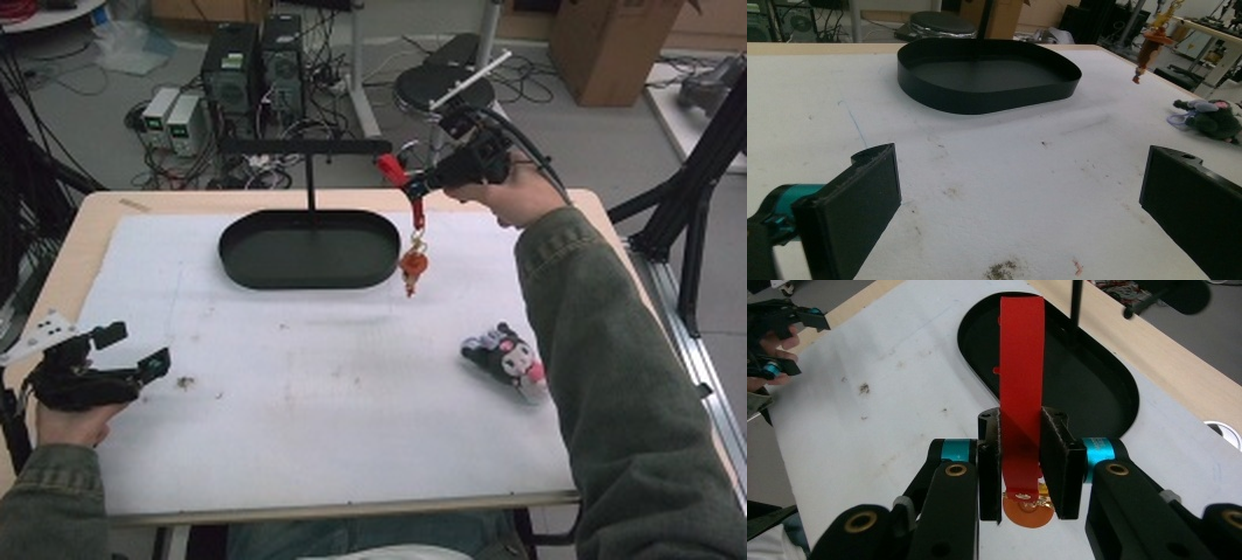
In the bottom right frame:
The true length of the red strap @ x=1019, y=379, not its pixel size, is 8.7 cm.
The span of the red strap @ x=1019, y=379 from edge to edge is 1.7 cm.
